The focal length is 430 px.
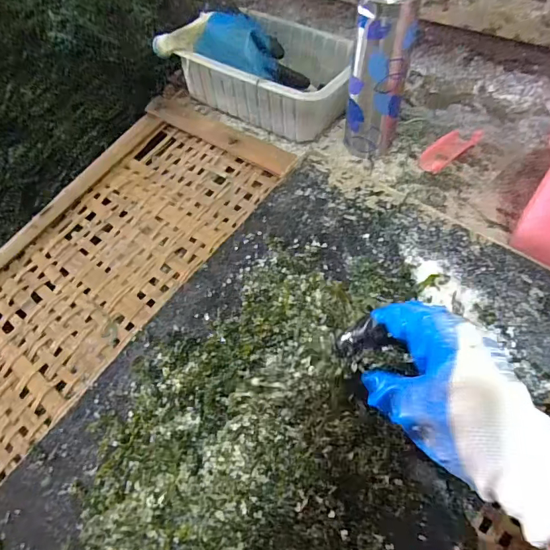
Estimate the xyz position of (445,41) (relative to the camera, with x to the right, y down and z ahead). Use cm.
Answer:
(21.8, -29.8, 55.1)

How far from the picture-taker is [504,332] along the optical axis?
0.38 m

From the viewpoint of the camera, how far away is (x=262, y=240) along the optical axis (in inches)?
18.56

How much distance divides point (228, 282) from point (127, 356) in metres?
0.13

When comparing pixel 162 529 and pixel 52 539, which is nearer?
pixel 162 529

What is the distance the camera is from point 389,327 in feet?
0.92

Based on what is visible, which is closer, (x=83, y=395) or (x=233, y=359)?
(x=233, y=359)

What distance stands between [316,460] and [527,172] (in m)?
0.47

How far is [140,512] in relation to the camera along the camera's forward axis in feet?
1.16

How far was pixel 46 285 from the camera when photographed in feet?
1.77

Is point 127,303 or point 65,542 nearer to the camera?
point 65,542

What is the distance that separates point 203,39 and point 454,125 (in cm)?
37.4

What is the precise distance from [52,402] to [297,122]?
0.45 metres

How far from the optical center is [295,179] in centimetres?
49.6

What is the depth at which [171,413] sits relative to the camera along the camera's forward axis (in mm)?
388

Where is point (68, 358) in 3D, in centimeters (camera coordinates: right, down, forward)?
(-22.9, 9.2, 47.8)

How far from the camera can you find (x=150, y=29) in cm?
71.0

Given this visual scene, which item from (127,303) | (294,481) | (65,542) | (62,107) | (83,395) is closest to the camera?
(294,481)

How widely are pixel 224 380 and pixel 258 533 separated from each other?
12.0cm

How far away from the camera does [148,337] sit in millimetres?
448

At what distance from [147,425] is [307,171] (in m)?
0.32

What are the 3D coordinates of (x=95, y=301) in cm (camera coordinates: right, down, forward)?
(-21.2, 3.1, 50.9)

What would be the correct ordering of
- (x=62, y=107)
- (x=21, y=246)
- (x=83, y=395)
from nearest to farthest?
(x=83, y=395) → (x=21, y=246) → (x=62, y=107)
